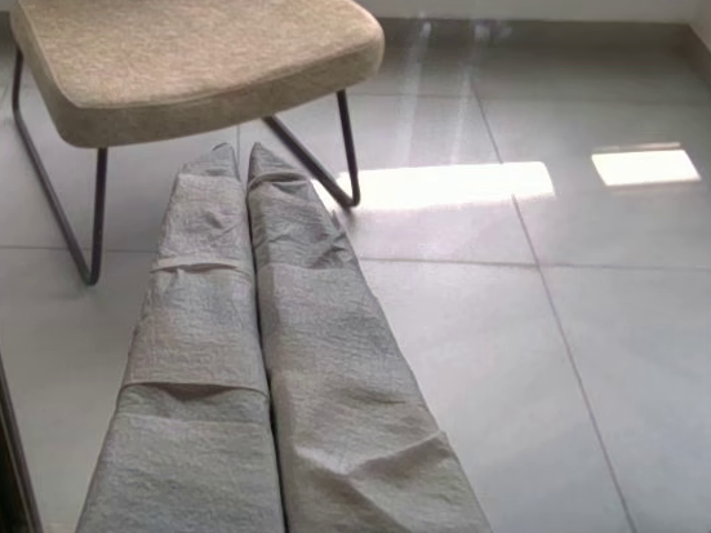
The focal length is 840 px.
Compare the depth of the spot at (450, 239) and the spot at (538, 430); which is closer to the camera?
spot at (538, 430)
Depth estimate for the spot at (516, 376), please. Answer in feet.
4.9
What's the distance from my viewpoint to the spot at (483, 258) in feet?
5.5
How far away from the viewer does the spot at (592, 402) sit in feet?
4.9
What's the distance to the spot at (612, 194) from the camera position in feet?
6.1
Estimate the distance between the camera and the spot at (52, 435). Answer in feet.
4.2
